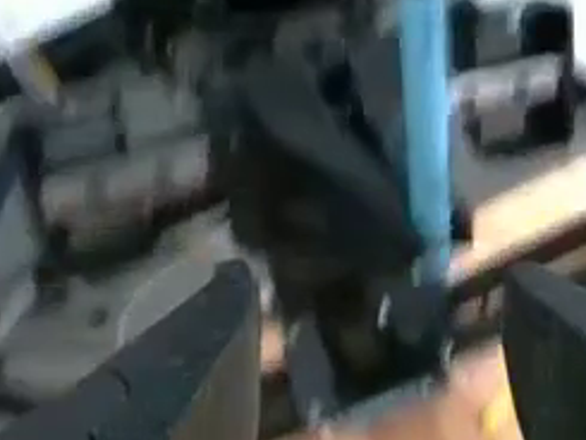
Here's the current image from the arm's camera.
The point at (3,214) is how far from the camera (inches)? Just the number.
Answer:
45.3
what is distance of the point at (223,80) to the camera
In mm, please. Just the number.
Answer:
217
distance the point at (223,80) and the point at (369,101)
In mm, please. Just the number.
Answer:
43
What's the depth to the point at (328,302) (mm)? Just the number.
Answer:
564
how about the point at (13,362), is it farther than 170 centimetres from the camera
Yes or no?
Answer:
Yes
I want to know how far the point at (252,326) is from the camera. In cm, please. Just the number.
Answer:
8.9
